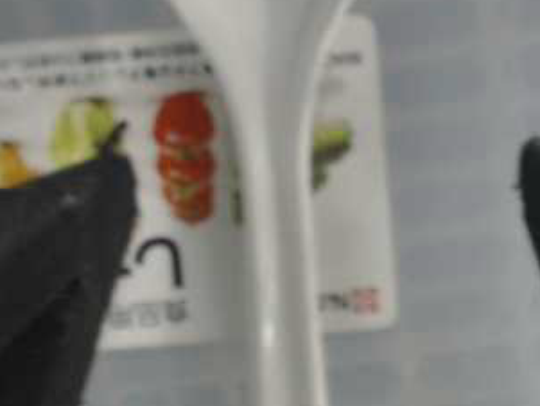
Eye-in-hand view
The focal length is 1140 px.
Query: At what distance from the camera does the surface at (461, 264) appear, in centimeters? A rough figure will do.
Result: 19 cm.
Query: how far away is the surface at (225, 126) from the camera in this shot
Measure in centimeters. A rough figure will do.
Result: 19 cm.
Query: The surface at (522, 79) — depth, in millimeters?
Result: 183 mm.
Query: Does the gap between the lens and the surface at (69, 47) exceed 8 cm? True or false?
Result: True.
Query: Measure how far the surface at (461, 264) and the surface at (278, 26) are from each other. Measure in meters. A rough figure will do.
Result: 0.05 m.
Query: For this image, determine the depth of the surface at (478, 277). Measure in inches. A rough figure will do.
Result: 8 in.
